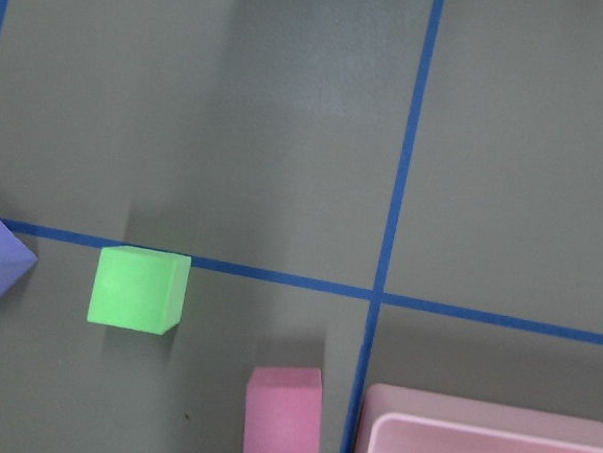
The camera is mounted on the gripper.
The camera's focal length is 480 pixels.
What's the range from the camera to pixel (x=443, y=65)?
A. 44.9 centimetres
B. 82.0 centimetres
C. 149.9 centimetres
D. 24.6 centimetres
A

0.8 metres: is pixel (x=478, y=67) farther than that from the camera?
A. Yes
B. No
B

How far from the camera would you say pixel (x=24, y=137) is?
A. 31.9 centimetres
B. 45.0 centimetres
B

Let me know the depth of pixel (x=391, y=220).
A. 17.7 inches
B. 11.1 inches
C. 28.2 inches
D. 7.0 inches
A

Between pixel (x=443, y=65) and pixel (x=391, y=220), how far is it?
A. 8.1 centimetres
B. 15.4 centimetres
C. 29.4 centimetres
B

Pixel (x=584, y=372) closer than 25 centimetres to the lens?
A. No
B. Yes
A

